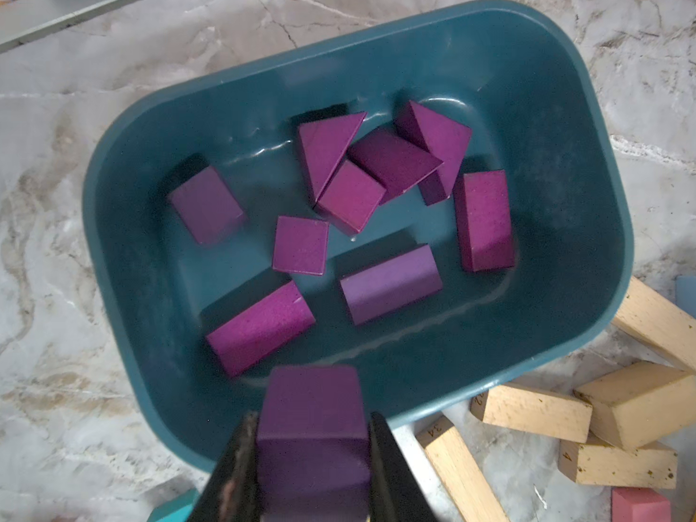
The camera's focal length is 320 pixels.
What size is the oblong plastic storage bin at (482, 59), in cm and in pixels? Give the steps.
True size ~ 24.3 cm
Edge pixels: (105, 307), (614, 159)
Size in the image = sqrt((614 - 105)**2 + (307 - 159)**2) = 530 px
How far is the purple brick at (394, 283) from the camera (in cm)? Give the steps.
True size ~ 5.8 cm
Edge pixels: (347, 303), (436, 266)
Size in the image = sqrt((436 - 347)**2 + (303 - 266)**2) = 96 px
Distance = focal length * true size / size in the image = 320 * 5.8 / 96 = 19.3 cm
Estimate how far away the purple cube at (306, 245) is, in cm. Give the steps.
True size ~ 2.8 cm
Edge pixels: (275, 242), (326, 248)
Size in the image = sqrt((326 - 275)**2 + (248 - 242)**2) = 51 px
Distance = focal length * true size / size in the image = 320 * 2.8 / 51 = 17.6 cm
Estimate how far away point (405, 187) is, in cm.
17.3
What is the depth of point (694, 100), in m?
0.242
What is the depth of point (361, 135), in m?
0.201
